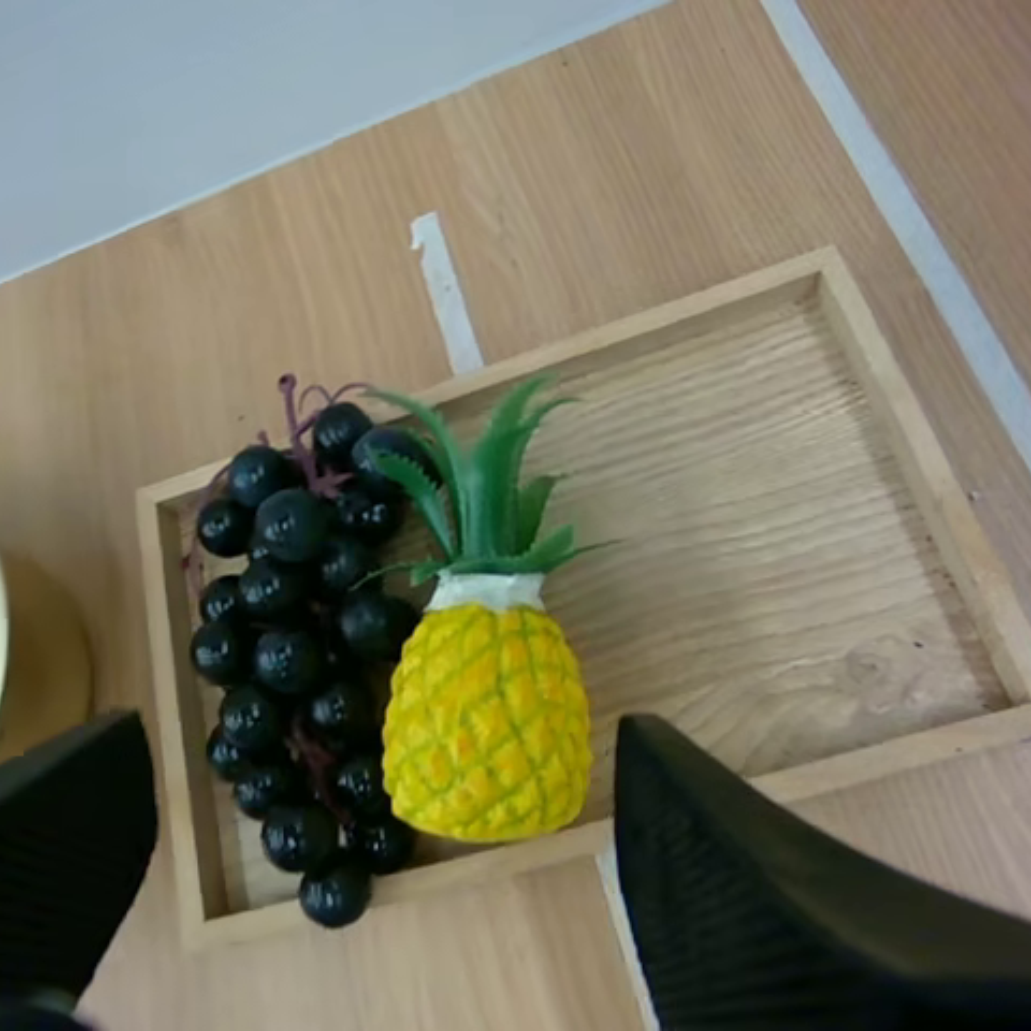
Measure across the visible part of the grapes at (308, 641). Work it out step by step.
Physical size ≈ 13.8 cm
Opposite edges: (295, 873), (321, 412)
Size in pixels = √((321 − 295)² + (873 − 412)²) = 462 px
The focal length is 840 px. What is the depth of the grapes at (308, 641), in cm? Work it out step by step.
Depth = focal length × physical size / size in pixels = 840 × 13.8 / 462 = 25.1 cm
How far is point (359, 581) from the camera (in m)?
0.251
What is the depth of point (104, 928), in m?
0.101
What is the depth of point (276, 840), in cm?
22.7
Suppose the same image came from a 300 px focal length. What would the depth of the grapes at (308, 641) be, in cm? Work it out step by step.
Depth = focal length × physical size / size in pixels = 300 × 13.8 / 462 = 9.0 cm
